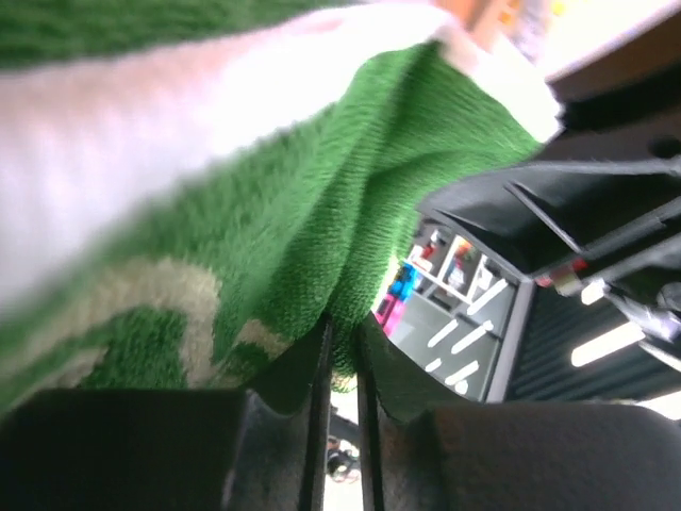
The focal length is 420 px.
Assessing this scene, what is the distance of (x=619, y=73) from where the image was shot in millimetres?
135

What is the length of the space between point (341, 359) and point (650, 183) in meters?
0.123

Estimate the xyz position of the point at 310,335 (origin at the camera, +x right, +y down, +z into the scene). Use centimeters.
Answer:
(-1.0, 2.0, 11.0)

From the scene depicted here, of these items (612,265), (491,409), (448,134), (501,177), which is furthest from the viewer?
(612,265)

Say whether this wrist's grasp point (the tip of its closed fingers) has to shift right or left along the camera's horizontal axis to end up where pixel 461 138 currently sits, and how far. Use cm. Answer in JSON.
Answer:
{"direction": "right", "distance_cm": 3.1}

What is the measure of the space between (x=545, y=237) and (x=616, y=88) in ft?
0.189

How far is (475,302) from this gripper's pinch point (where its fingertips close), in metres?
4.489

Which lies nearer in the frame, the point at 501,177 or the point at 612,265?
the point at 501,177

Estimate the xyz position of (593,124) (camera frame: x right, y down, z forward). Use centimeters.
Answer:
(8.3, -4.6, 13.9)

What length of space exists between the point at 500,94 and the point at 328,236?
5.6 centimetres

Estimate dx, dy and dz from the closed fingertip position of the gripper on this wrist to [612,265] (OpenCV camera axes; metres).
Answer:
(0.105, -0.018, 0.012)

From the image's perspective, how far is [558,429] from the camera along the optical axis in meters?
0.032

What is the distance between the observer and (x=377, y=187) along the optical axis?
0.116 metres

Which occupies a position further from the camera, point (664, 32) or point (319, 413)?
point (664, 32)

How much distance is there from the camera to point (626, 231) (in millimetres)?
150

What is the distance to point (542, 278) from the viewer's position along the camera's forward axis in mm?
181

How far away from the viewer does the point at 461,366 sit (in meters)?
4.099

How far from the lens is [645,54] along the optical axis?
136 mm

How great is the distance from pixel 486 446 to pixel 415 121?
91 millimetres

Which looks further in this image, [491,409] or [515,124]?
[515,124]

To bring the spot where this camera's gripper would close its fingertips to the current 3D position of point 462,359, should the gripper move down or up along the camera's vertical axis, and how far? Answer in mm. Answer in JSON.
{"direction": "down", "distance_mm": 984}

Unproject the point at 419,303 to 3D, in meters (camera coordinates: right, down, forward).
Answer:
(0.765, 0.481, 4.413)

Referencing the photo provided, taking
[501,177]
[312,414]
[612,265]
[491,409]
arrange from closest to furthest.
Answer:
[491,409] < [312,414] < [501,177] < [612,265]

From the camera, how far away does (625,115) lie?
0.452 ft

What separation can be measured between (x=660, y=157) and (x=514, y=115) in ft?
0.180

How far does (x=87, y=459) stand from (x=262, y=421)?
15mm

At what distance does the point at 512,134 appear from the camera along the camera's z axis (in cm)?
11.1
